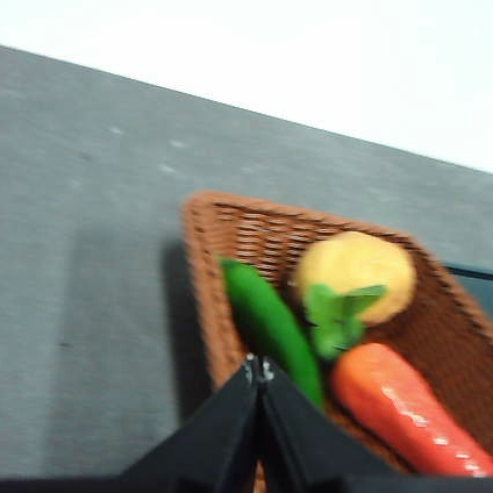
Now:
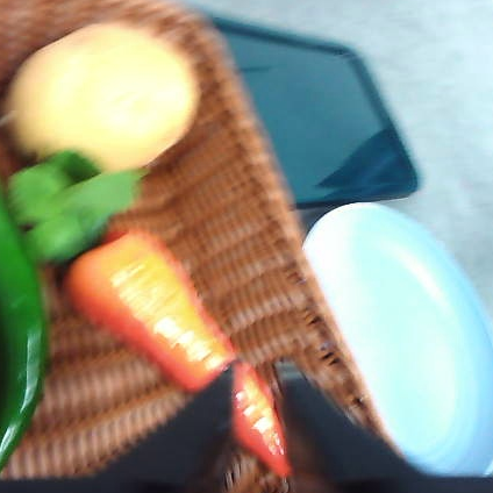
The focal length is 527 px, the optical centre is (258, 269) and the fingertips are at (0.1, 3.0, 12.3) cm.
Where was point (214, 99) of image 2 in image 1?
[429, 276]
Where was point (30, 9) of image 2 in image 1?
[304, 230]
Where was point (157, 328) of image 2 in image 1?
[405, 410]
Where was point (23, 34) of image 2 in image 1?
[299, 245]
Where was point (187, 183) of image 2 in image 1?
[415, 339]
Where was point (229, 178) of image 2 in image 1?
[451, 327]
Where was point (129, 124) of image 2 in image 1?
[373, 277]
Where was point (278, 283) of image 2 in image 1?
out of view
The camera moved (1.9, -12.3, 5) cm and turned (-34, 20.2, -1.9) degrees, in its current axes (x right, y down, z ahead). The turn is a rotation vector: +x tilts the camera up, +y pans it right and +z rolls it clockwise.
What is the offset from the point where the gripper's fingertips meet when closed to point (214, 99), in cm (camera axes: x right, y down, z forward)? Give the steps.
Match in image 1: (429, 276)
Lens distortion: small
Without the rotation = (429, 276) rotated by (34, -20.2, 1.9) degrees = (251, -66)
Disparity in y = -66 - 99 = -165 px
Pixels from centre = -66 - 269 = -335 px
Depth = (focal length * move down - pixels from centre * move ahead) / disparity = (527 * (-12.3) - (-335) * 5) / (-165) = (-6482.1 - (-1675)) / (-165) = -4807.1 / (-165) = 29.1 cm
Right of the camera = (x - centre x) * depth / focal length = (214 - 258) * 29.1 / 527 = -2.4 cm
Down from the camera = (y - centre y) * depth / focal length = (99 - 269) * 29.1 / 527 = -9.4 cm
From the fingertips = (right, down, depth) - fingertips = (-2.4, -9.4, 29.1) - (0.1, 3.0, 12.3) = (-2.5, -12.4, 16.8) cm
Would the fingertips close on that exact spot? no
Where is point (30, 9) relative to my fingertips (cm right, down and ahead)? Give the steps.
Match in image 1: (304, 230)
Lens distortion: small
Without the rotation = (304, 230) rotated by (34, -20.2, 1.9) degrees = (103, -161)
Disparity in y = -161 - 9 = -170 px
Pixels from centre = -161 - 269 = -430 px
Depth = (focal length * move down - pixels from centre * move ahead) / disparity = (527 * (-12.3) - (-430) * 5) / (-170) = (-6482.1 - (-2150)) / (-170) = -4332.1 / (-170) = 25.5 cm
Right of the camera = (x - centre x) * depth / focal length = (30 - 258) * 25.5 / 527 = -11.0 cm
Down from the camera = (y - centre y) * depth / focal length = (9 - 269) * 25.5 / 527 = -12.6 cm
From the fingertips = (right, down, depth) - fingertips = (-11.0, -12.6, 25.5) - (0.1, 3.0, 12.3) = (-11.1, -15.6, 13.2) cm
Would the fingertips close on that exact spot? no
